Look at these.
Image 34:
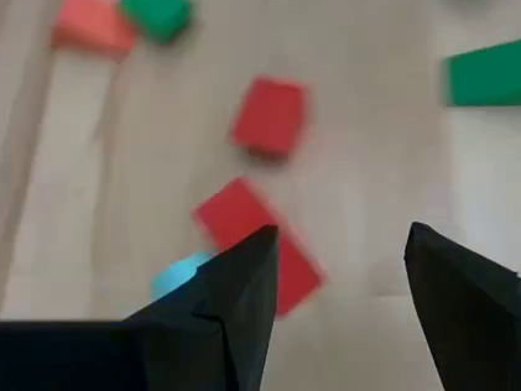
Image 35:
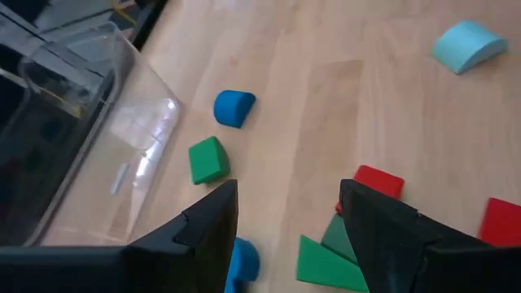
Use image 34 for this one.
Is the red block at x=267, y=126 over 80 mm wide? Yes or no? No.
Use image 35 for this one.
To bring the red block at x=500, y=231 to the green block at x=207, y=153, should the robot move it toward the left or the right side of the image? Left.
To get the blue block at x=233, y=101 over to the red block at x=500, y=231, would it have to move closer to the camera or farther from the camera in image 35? Closer.
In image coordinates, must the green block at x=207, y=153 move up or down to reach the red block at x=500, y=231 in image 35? Down.
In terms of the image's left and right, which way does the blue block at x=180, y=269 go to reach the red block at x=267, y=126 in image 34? Right.
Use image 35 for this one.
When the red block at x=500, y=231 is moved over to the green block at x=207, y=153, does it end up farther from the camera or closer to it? Farther.
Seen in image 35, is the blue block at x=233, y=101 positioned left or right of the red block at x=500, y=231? Left.
